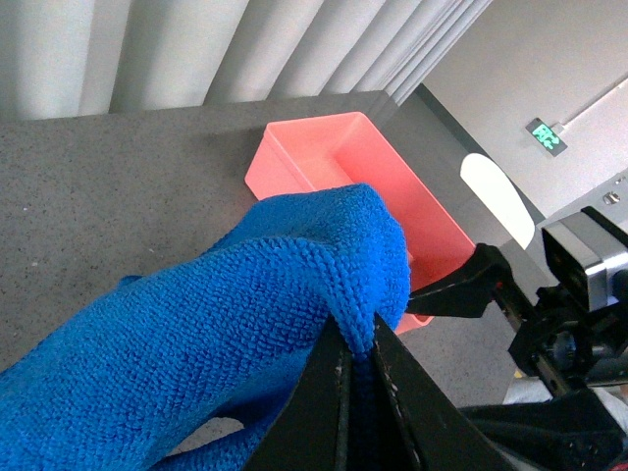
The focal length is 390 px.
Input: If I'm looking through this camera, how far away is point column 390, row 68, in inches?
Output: 38.4 inches
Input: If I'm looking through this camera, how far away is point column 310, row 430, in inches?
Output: 2.4 inches
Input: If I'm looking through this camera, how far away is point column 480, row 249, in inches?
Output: 11.2 inches
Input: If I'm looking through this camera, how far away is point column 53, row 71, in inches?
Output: 15.6 inches
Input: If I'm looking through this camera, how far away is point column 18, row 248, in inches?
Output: 14.2 inches
